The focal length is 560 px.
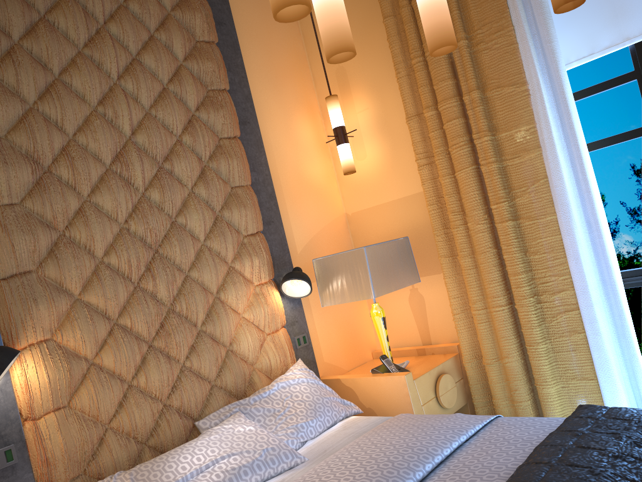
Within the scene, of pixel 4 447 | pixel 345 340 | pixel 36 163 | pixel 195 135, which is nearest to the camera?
pixel 4 447

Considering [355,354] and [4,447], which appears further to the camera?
[355,354]

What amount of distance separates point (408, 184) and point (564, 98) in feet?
3.63

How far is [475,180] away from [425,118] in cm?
51

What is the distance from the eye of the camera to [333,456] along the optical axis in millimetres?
2316

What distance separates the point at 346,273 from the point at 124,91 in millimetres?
1534

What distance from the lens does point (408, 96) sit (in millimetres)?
3361

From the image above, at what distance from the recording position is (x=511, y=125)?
301 centimetres

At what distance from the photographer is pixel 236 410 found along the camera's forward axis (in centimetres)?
284

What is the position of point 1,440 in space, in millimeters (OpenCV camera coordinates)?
(-1245, 733, 2167)

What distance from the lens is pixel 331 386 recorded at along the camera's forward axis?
343 centimetres

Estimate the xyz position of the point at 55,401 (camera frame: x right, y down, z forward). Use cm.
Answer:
(-110, 62, 230)

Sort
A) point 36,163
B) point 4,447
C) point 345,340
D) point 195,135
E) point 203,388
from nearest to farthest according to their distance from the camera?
point 4,447
point 36,163
point 203,388
point 195,135
point 345,340

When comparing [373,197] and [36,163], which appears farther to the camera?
[373,197]

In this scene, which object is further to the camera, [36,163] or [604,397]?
[604,397]

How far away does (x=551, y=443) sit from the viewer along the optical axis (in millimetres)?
1922

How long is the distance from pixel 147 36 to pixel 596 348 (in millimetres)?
2890

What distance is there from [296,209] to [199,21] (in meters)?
1.28

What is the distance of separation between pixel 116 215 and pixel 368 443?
5.14 ft

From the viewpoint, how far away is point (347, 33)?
1.53 m

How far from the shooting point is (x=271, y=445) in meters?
2.47

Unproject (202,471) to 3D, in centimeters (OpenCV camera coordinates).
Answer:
(-50, 91, 233)

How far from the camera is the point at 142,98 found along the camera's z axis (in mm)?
2885
